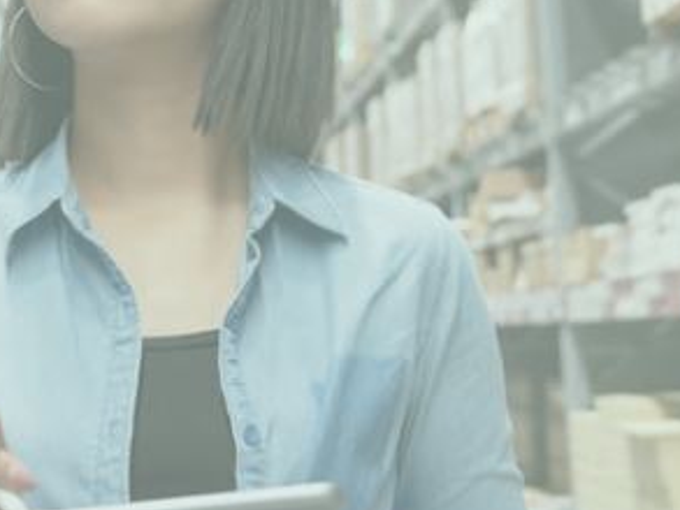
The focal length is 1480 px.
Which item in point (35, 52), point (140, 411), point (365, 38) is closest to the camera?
point (140, 411)

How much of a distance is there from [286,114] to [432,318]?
0.87ft

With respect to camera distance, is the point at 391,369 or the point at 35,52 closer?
the point at 391,369

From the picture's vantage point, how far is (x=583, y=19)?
6144mm

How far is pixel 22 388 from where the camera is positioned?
1308 millimetres

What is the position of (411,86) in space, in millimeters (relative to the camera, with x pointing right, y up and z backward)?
(411, 971, -8507)

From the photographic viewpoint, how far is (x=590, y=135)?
6762mm

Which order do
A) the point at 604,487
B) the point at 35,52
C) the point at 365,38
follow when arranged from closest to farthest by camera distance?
the point at 35,52 → the point at 604,487 → the point at 365,38

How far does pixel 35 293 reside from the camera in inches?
53.6

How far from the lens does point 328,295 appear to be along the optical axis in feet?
4.56

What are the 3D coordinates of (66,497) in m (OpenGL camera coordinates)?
(-0.24, -0.21, -1.28)

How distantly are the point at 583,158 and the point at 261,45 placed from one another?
18.6 ft

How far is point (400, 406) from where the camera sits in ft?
4.51

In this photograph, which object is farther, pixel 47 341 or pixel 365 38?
pixel 365 38

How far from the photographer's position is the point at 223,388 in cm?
132

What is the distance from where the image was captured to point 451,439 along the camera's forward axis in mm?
1434

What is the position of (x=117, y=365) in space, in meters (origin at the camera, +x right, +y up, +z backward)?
(-0.20, -0.10, -1.32)

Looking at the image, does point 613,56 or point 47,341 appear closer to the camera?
point 47,341

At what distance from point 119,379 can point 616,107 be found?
4.18 meters

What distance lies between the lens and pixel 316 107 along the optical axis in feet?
5.12

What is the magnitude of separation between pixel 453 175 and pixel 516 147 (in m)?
1.34

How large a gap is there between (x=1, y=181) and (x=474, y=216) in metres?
5.81
